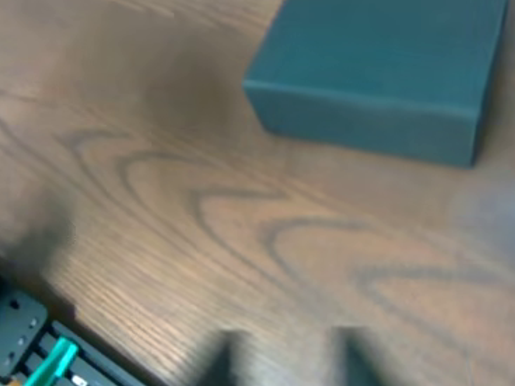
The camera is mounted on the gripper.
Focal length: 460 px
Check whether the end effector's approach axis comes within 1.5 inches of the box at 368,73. No.
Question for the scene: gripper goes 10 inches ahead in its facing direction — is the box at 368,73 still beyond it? Yes.
